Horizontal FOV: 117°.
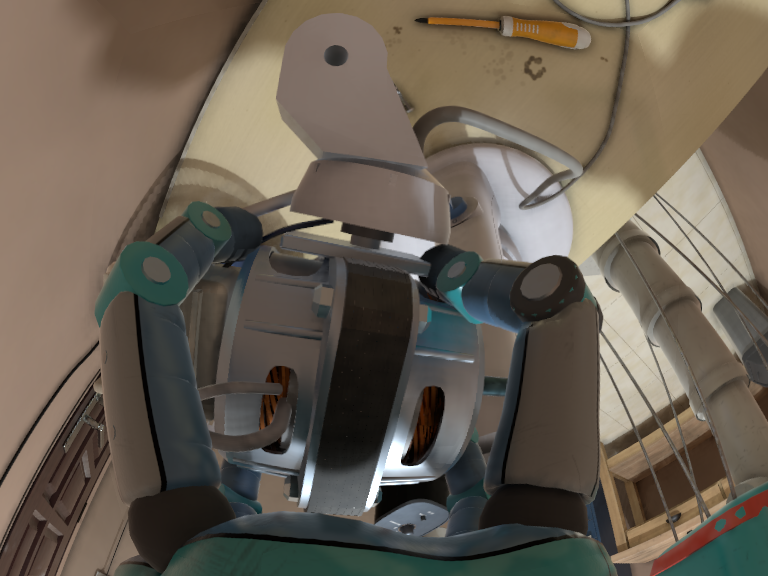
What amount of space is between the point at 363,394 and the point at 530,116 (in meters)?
0.425

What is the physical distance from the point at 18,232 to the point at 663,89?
2.293ft

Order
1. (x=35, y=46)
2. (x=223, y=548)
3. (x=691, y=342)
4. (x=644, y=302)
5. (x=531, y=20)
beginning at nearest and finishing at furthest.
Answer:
(x=223, y=548) < (x=35, y=46) < (x=531, y=20) < (x=691, y=342) < (x=644, y=302)

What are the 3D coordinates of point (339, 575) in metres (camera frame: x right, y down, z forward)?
(-0.004, 0.024, 0.025)

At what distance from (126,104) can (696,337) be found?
34.74 inches

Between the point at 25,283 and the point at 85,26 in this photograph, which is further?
the point at 25,283

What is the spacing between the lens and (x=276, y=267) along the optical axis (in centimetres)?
9.7

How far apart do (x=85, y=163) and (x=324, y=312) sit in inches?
12.82

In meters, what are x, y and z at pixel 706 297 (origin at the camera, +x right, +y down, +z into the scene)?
(1.660, 0.049, 1.432)

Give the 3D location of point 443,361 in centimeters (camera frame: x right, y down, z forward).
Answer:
(1.5, 1.8, 9.1)

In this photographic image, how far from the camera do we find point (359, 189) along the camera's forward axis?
0.287 feet

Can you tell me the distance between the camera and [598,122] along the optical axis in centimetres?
38.3

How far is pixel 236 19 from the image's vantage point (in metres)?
0.332

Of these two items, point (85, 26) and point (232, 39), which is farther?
point (232, 39)

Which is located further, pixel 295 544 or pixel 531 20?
pixel 531 20

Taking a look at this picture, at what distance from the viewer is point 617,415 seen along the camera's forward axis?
6.538 ft

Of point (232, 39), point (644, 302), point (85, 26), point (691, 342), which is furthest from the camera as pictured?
point (644, 302)

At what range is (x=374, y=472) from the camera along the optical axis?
86 millimetres

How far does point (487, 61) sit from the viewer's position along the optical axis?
0.361 m

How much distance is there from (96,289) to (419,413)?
532 mm

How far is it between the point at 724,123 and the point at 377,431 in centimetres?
133.9

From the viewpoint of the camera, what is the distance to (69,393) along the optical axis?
1.533ft

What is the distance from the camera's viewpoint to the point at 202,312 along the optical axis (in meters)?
0.080
